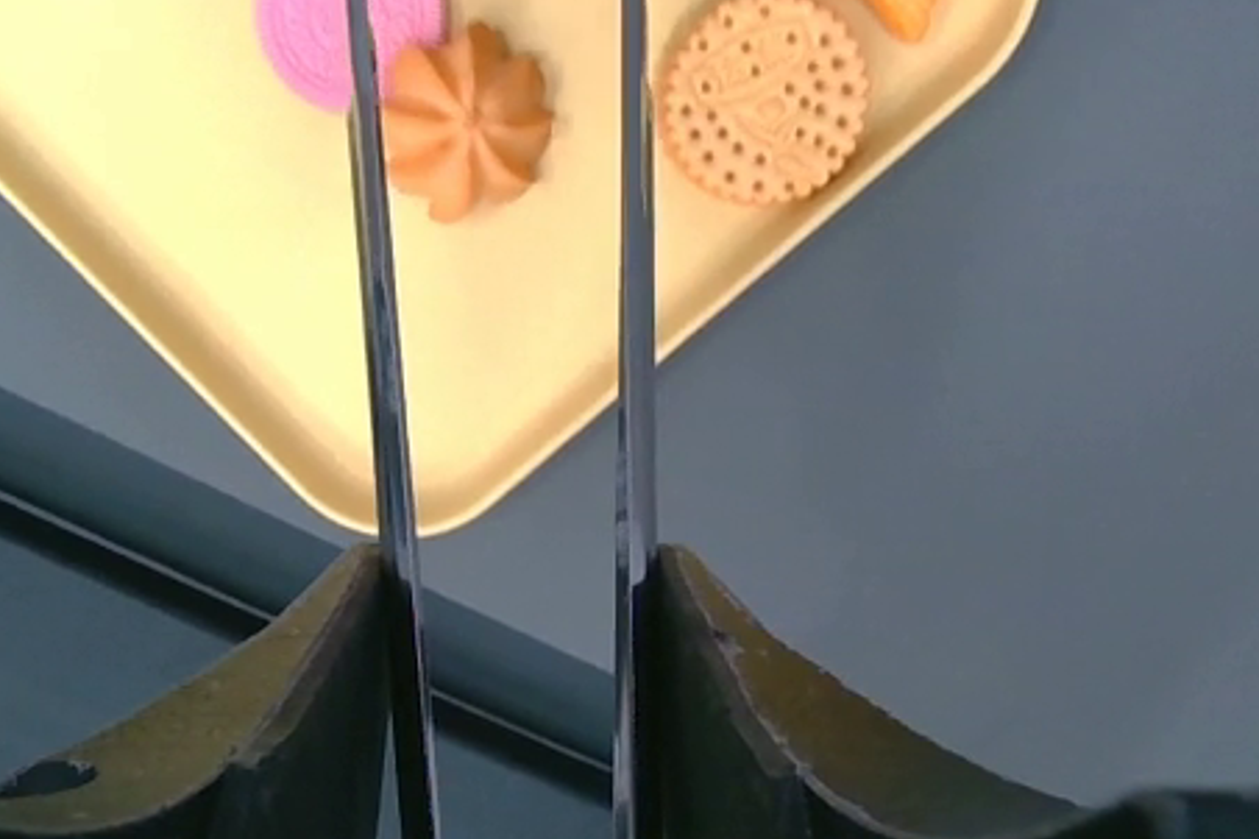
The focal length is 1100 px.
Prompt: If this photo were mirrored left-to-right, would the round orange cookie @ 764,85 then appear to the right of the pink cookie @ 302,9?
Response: no

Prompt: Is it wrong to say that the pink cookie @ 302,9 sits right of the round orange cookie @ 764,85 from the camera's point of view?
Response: yes

